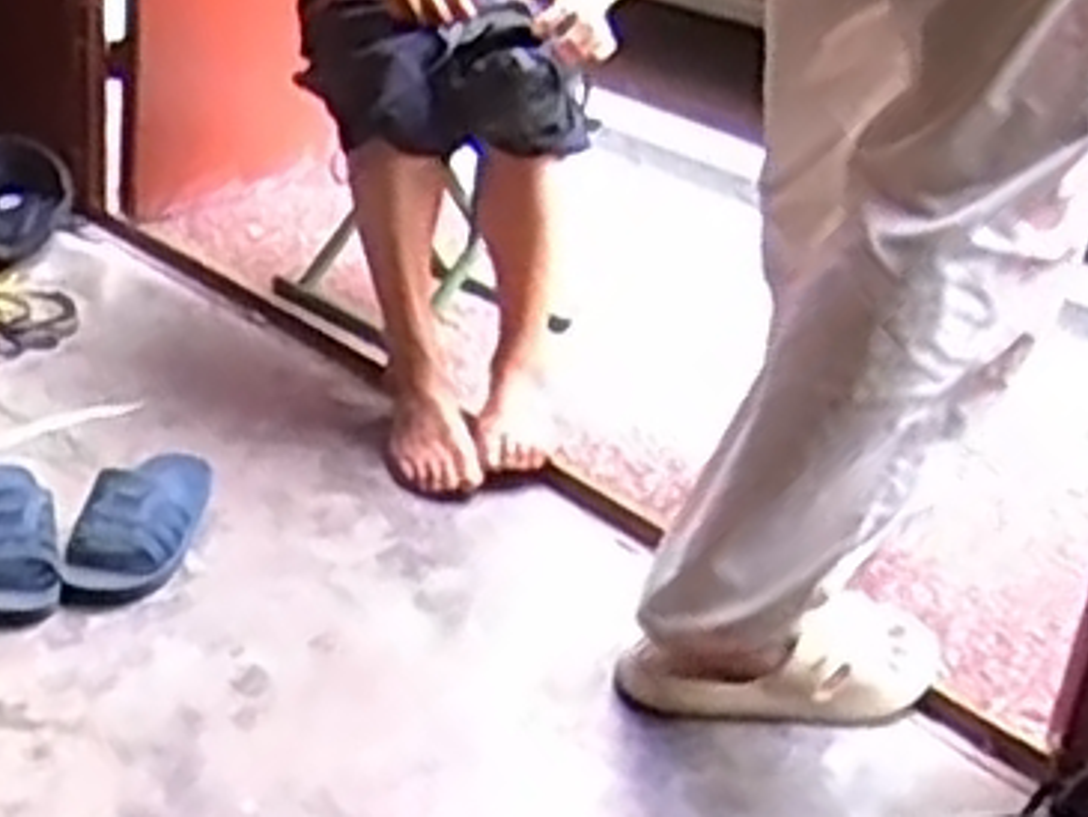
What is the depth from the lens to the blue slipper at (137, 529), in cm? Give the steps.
Opposite edges: (171, 452), (100, 605)
True size parallel to the image plane ≈ 15.4 cm
Size in pixels = sqrt((171 - 100)^2 + (605 - 452)^2) = 169 px
Focal length ≈ 1710 px
Distance from the camera = focal length * true size / size in pixels = 1710 * 15.4 / 169 = 155.8 cm
